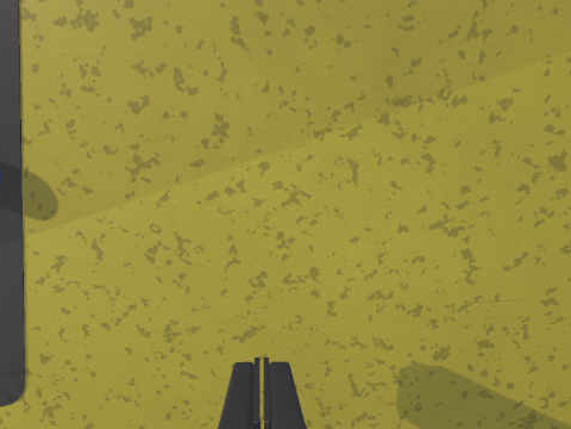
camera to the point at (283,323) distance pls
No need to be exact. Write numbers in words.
Thirteen centimetres.
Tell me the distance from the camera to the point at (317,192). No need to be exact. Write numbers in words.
Eleven centimetres.
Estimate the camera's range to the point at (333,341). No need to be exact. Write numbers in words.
Thirteen centimetres.
